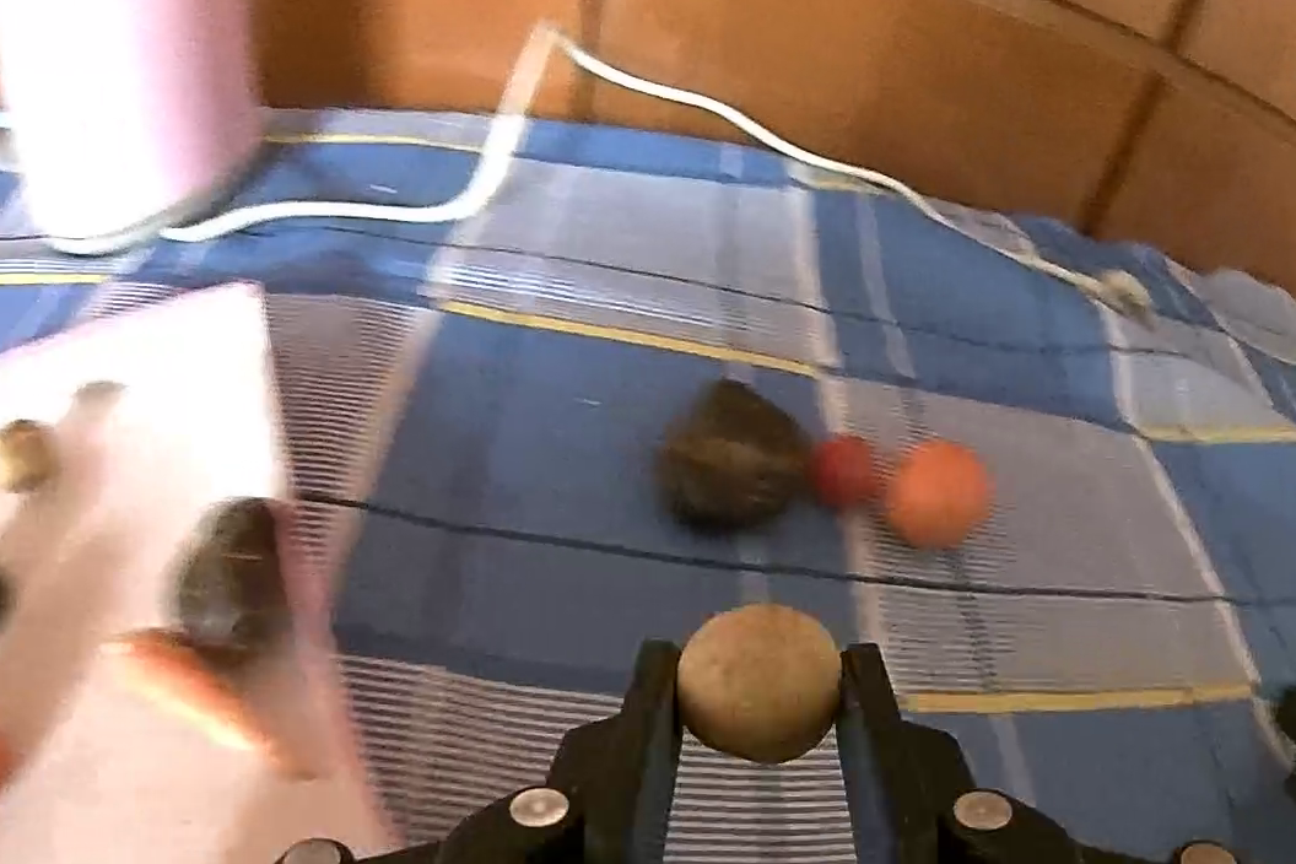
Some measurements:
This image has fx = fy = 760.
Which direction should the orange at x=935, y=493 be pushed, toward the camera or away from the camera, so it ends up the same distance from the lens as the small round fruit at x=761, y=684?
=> toward the camera
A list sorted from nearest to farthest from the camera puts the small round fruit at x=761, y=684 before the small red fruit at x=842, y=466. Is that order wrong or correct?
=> correct
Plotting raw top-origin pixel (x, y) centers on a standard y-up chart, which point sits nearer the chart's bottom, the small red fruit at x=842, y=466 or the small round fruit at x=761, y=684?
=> the small red fruit
